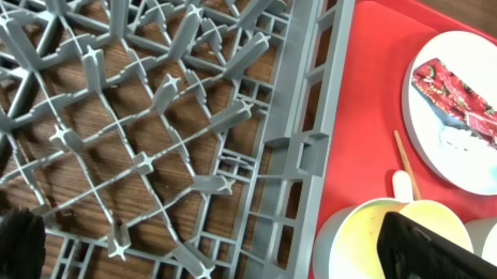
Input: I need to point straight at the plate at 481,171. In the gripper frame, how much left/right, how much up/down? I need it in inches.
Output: 11.9 right / 6.4 down
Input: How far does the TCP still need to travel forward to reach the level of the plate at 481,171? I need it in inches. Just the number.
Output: 9.7
